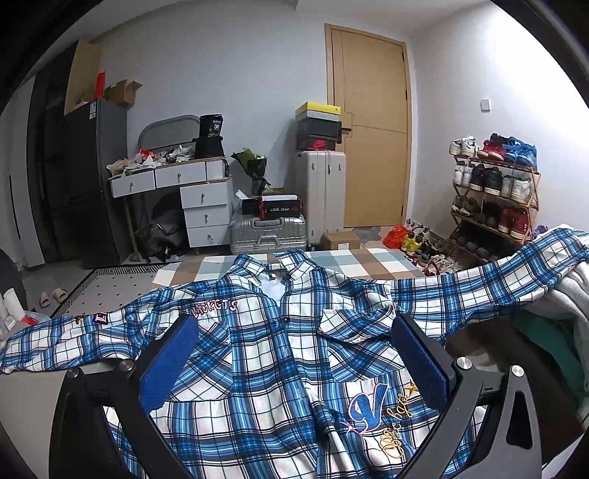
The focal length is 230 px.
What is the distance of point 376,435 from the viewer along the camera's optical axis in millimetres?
182

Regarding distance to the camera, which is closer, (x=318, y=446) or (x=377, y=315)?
(x=318, y=446)

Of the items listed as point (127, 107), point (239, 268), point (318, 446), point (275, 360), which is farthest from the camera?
point (127, 107)

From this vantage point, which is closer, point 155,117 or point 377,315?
point 377,315

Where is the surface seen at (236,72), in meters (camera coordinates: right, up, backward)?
(-0.466, 1.442, -1.354)

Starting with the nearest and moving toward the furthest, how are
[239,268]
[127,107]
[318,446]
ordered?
[318,446] → [239,268] → [127,107]

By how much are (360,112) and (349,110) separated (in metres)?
0.11

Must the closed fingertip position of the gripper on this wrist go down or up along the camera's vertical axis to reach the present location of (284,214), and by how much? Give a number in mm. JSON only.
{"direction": "up", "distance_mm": 247}

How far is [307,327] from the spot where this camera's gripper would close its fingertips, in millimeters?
242

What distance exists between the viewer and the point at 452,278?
0.37 m

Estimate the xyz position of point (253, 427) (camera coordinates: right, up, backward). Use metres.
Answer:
(-0.048, -0.203, -0.203)

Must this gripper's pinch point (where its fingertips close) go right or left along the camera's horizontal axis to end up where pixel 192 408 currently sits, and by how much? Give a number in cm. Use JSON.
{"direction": "left", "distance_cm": 12.8}

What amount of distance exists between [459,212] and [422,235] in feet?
1.54

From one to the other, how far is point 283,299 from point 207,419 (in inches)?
9.52

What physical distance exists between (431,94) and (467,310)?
208.1cm

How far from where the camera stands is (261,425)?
209 mm

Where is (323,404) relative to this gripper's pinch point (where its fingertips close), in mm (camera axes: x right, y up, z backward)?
(33, -139, -86)

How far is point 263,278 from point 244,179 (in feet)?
4.40

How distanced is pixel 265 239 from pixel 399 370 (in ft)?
3.58

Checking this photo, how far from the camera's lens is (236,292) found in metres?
0.39

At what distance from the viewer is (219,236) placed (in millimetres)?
1477

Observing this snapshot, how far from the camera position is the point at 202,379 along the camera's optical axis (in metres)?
0.26

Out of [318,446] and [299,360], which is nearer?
[318,446]

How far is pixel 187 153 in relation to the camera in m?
1.33

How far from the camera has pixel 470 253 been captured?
1073mm

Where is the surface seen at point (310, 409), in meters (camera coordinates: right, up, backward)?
(0.018, -0.182, -0.218)

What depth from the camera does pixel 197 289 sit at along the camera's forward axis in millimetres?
396
